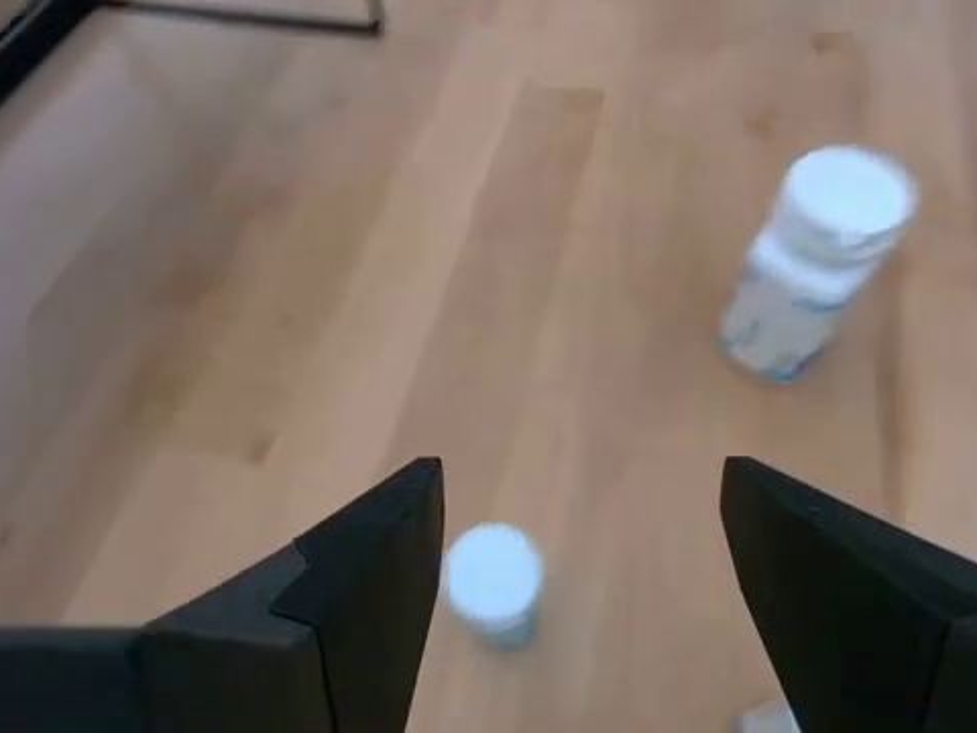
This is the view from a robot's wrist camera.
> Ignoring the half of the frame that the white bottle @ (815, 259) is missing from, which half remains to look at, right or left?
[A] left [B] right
[B] right
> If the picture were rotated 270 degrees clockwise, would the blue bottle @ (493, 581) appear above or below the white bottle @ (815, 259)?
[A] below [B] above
[A] below
